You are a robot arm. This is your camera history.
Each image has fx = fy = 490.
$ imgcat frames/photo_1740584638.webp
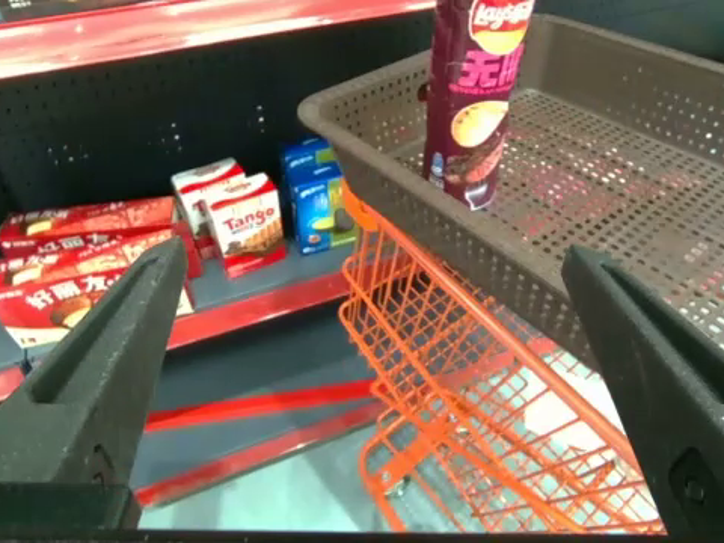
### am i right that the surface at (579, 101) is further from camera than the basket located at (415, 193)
Yes.

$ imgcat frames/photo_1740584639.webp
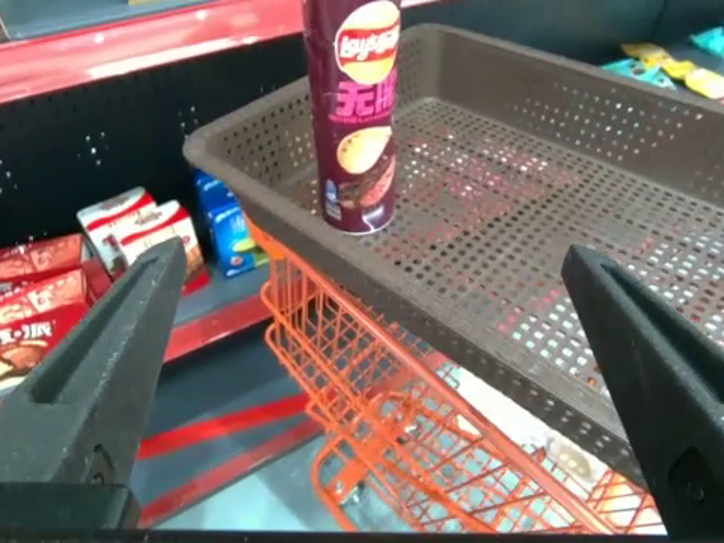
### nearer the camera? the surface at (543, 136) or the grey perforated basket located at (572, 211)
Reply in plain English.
Checking the surface at (543, 136) against the grey perforated basket located at (572, 211), the one with less depth is the grey perforated basket located at (572, 211).

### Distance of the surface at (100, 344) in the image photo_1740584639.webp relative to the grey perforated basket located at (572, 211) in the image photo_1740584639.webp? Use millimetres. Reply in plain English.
Taking depth into account, the grey perforated basket located at (572, 211) in the image photo_1740584639.webp and the surface at (100, 344) in the image photo_1740584639.webp are 454 mm apart.

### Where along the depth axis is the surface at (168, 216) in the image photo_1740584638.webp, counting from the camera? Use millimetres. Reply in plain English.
The estimated depth of the surface at (168, 216) in the image photo_1740584638.webp from the camera is 667 mm.

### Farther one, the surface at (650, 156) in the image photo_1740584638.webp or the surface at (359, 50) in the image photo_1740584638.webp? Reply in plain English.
When the surface at (650, 156) in the image photo_1740584638.webp and the surface at (359, 50) in the image photo_1740584638.webp are compared by camera distance, the farther is the surface at (359, 50) in the image photo_1740584638.webp.

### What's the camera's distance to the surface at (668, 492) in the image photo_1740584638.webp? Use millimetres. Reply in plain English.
From the lens, the surface at (668, 492) in the image photo_1740584638.webp is about 88 mm away.

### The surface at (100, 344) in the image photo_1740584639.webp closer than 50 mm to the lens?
No.

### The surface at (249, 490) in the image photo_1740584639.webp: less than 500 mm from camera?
No.

